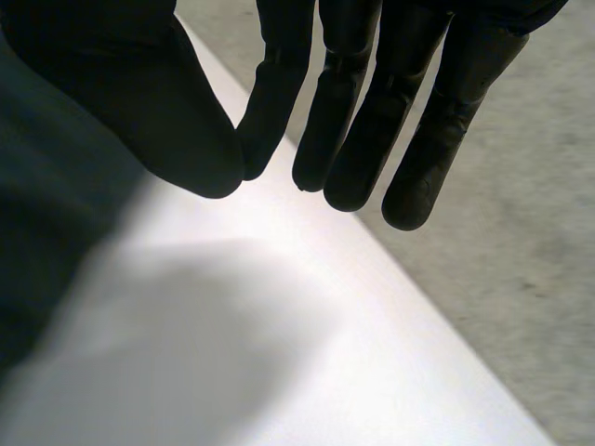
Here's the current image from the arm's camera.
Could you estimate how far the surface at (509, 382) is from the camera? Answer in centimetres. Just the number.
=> 46.6
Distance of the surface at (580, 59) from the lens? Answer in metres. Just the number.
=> 0.429
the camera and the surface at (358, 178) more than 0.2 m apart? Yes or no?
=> no
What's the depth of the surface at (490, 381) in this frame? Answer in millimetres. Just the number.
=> 441
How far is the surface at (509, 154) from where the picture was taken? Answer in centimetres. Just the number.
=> 46.4
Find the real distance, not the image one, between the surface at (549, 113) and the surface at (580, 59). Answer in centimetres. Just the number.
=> 6.7
